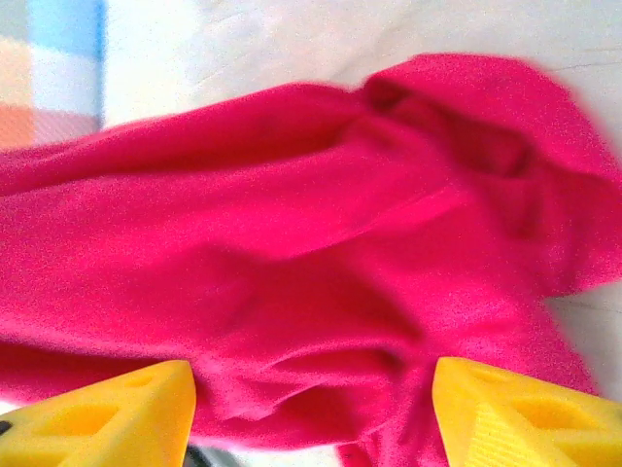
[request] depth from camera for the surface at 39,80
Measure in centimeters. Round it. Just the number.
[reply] 56
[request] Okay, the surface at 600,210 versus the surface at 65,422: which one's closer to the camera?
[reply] surface at 65,422
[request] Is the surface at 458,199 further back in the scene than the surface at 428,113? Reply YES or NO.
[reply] NO
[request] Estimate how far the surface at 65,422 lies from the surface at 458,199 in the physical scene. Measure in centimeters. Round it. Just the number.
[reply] 16
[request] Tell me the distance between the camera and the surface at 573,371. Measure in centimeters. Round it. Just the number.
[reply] 17
